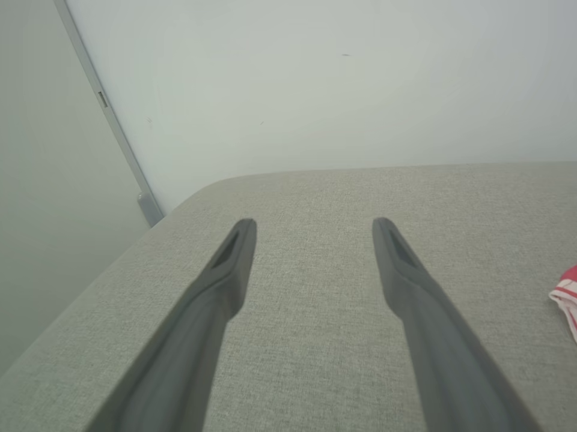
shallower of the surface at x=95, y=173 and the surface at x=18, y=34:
surface at x=18, y=34
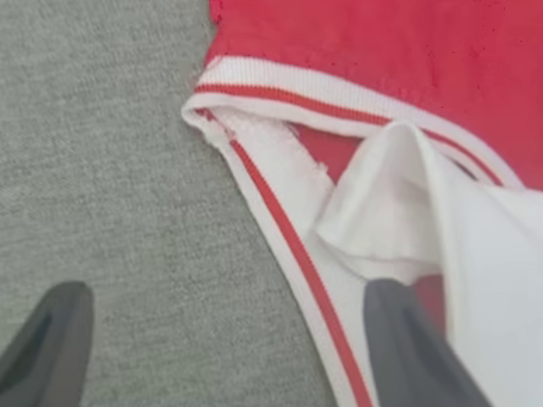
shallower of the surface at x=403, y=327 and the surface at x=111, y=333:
surface at x=403, y=327
